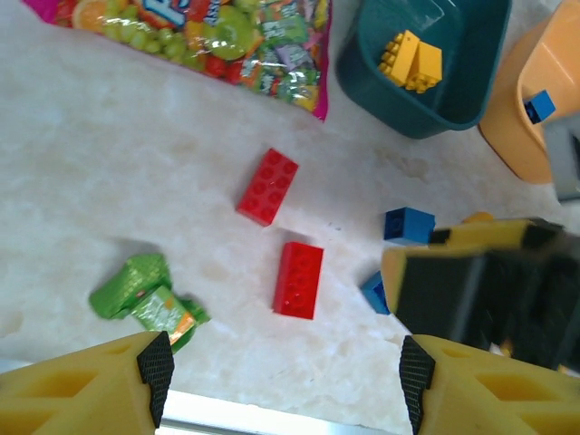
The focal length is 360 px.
So is the longer red lego at [260, 203] left of the fingers, or right of them?
A: left
B: right
A
So is the yellow-orange lego at [397, 58] left of the fingers, or right of them?
A: left
B: right
B
Teleop check — nudging the hand 10 cm forward, would it still be short of the longer red lego at [260, 203]?
A: Yes
B: No
A
Tell me the along-axis distance from the gripper's tips to the yellow-orange lego at [397, 58].
A: 34 cm
B: 66 cm
A
In the gripper frame, how far must I translate up or down so I'm aligned with the yellow-orange lego at [397, 58]?
A: down: 6 cm
B: up: 6 cm
B
